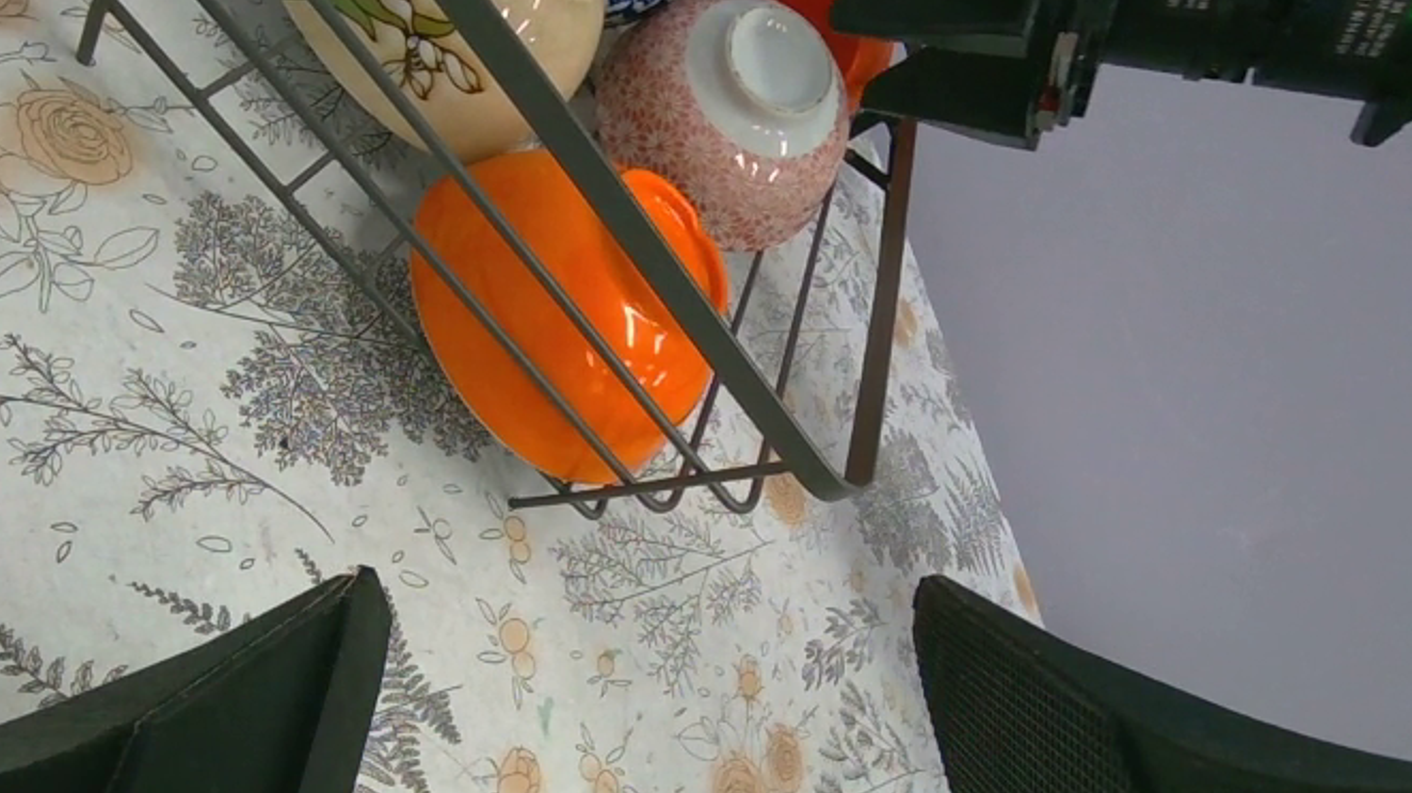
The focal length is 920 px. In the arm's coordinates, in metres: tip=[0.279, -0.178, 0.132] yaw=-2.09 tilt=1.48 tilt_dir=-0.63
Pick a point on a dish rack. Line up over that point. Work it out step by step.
Dish rack: at (792, 455)
Going straight down, the gripper lands at: (247, 723)
Gap right in the image: about 0.073 m
Gap up in the image: about 0.065 m
Image right, in the arm's axes = (cos(yaw), sin(yaw)) = (cos(-2.09), sin(-2.09)) = (-0.496, -0.868)
Image up, in the arm's axes = (-sin(yaw), cos(yaw)) = (0.868, -0.496)
Move = gap right * image right + gap up * image up = 0.073 * (-0.496, -0.868) + 0.065 * (0.868, -0.496) = (0.020, -0.096) m
Goal = tip + move = (0.279, -0.178) + (0.020, -0.096) = (0.299, -0.274) m
Length of the move = sqrt(0.020^2 + (-0.096)^2) = 0.098 m
Lined up already (within 0.02 m)? 0.098 >= 0.02, so no
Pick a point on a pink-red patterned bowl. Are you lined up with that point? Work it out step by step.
Pink-red patterned bowl: at (721, 109)
Going straight down, the gripper lands at: (247, 723)
Gap right in the image: about 0.090 m
Gap up in the image: about 0.245 m
Image right, in the arm's axes = (cos(yaw), sin(yaw)) = (cos(-2.09), sin(-2.09)) = (-0.496, -0.868)
Image up, in the arm's axes = (-sin(yaw), cos(yaw)) = (0.868, -0.496)
Move = gap right * image right + gap up * image up = 0.090 * (-0.496, -0.868) + 0.245 * (0.868, -0.496) = (0.168, -0.200) m
Goal = tip + move = (0.279, -0.178) + (0.168, -0.200) = (0.447, -0.378) m
Length of the move = sqrt(0.168^2 + (-0.200)^2) = 0.261 m
Lined up (within 0.02 m)? 0.261 >= 0.02, so no
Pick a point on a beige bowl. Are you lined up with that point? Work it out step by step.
Beige bowl: at (395, 11)
Going straight down, the gripper lands at: (247, 723)
Gap right in the image: about -0.033 m (measured parallel to the ground, though from here the point appears right of the landing spot)
Gap up in the image: about 0.187 m
Image right, in the arm's axes = (cos(yaw), sin(yaw)) = (cos(-2.09), sin(-2.09)) = (-0.496, -0.868)
Image up, in the arm's axes = (-sin(yaw), cos(yaw)) = (0.868, -0.496)
Move = gap right * image right + gap up * image up = -0.033 * (-0.496, -0.868) + 0.187 * (0.868, -0.496) = (0.179, -0.064) m
Goal = tip + move = (0.279, -0.178) + (0.179, -0.064) = (0.458, -0.242) m
Length of the move = sqrt(0.179^2 + (-0.064)^2) = 0.190 m
Lined up (within 0.02 m)? 0.190 >= 0.02, so no
